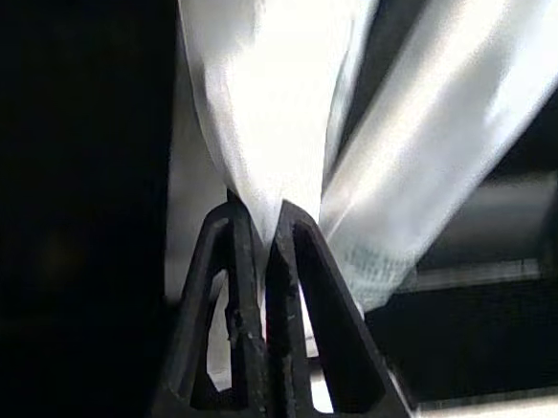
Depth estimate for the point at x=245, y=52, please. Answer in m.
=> 0.109 meters from the camera.
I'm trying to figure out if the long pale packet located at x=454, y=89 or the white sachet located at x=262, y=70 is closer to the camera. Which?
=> The white sachet is closer to the camera.
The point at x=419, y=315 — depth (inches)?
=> Maybe 7.3 inches.
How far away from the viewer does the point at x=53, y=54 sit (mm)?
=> Roughly 143 millimeters from the viewpoint.
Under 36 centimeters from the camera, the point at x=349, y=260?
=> yes
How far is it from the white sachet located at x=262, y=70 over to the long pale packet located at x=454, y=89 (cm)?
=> I'd say 4.3 centimeters.
